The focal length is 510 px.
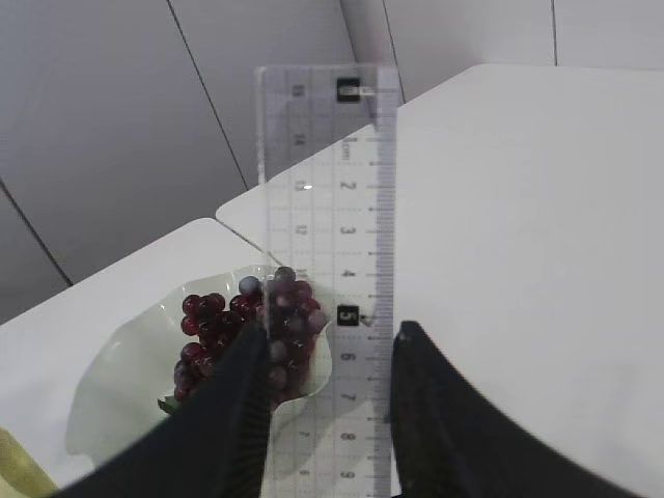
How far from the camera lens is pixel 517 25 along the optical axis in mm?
901

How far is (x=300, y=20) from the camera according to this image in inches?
46.24

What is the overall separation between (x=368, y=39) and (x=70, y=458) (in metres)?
1.10

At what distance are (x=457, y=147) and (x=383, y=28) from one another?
1.954 ft

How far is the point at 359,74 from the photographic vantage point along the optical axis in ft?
0.35

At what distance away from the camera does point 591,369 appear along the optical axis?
0.36 m

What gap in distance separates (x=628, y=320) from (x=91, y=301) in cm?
58.3

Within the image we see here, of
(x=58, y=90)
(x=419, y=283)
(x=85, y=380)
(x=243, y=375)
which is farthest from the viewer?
(x=58, y=90)

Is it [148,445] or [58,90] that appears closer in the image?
[148,445]

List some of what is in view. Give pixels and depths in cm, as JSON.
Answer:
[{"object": "ruler", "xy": [329, 260], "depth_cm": 11.6}]

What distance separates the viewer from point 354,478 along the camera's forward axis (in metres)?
0.13

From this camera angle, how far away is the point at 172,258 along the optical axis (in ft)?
2.21

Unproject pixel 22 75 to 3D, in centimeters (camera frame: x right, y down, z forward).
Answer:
(-54.2, -26.7, 89.1)

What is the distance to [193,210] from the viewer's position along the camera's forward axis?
1.14 m

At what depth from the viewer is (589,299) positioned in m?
0.41

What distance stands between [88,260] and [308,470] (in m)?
1.04

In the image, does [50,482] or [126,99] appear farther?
[126,99]

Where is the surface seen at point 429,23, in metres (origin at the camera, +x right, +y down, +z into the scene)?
(0.198, -0.430, 1.070)
